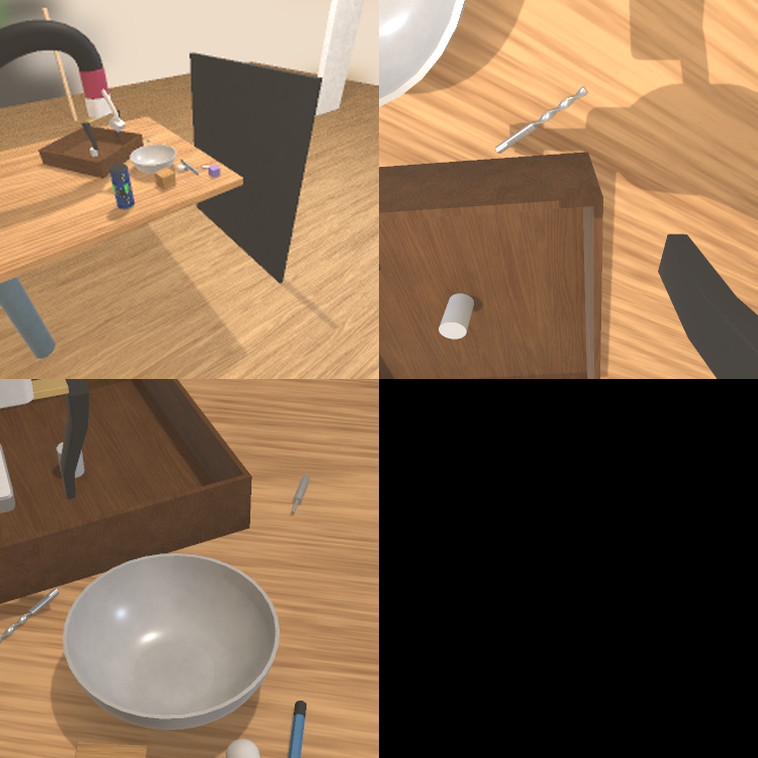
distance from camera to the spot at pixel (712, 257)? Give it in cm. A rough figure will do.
Estimated at 28 cm.
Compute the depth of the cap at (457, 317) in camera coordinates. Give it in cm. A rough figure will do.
Maybe 26 cm.
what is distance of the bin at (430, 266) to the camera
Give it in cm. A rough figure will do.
I'd estimate 26 cm.
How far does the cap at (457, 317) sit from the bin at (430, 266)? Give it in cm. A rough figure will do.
It's about 5 cm.
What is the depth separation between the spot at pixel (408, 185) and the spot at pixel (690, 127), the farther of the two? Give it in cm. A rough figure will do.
3 cm farther.
